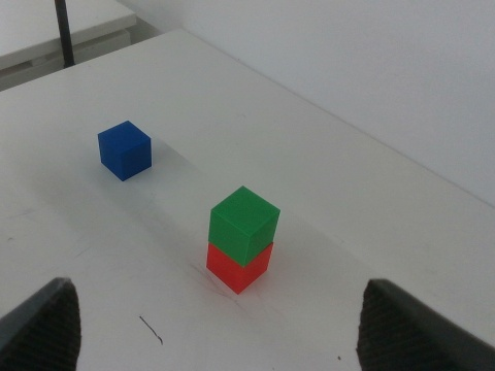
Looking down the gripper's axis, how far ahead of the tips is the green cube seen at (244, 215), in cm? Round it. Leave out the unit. 32
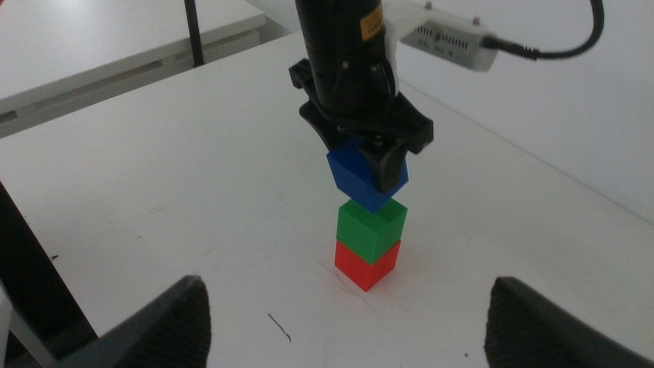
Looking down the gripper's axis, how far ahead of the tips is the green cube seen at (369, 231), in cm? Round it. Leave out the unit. 30
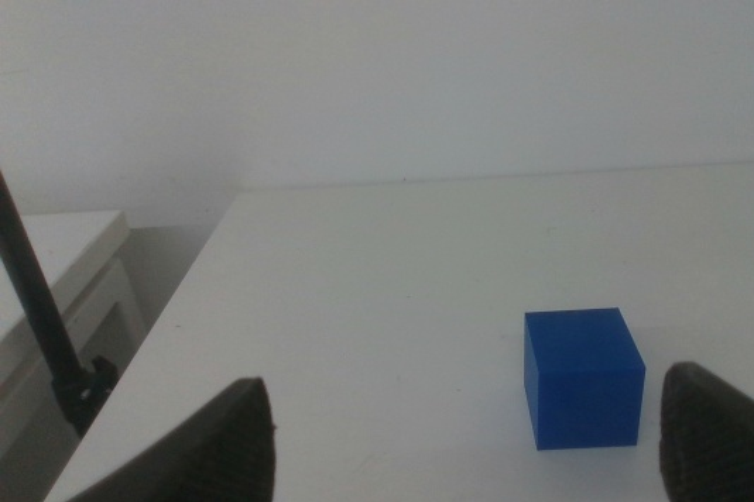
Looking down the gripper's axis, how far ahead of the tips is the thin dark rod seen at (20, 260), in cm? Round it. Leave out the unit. 26
